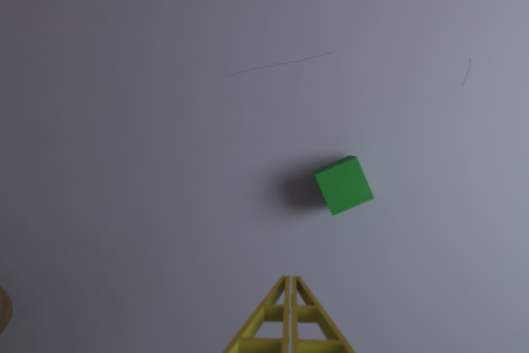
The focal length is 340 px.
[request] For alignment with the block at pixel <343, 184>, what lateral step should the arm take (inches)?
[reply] About 1.2 in right, I think.
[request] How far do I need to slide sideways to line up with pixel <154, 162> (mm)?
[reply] Estimate: 96 mm left.
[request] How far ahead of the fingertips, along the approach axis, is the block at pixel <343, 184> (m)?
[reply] Something like 0.062 m.
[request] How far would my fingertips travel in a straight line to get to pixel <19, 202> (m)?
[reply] Looks like 0.217 m.
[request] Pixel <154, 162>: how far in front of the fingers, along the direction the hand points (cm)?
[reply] Something like 9.1 cm.
